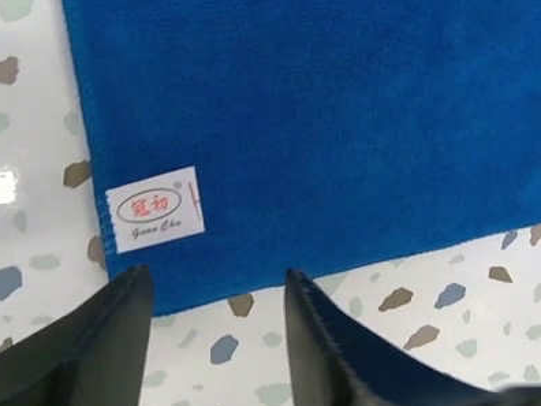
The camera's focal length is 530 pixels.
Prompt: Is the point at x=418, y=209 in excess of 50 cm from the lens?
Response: No

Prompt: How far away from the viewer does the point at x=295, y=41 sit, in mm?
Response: 206 mm

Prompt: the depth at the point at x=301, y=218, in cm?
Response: 23.3 cm

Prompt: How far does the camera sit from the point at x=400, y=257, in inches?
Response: 10.2 in

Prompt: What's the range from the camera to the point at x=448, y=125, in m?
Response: 0.241 m

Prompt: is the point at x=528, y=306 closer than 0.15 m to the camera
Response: No

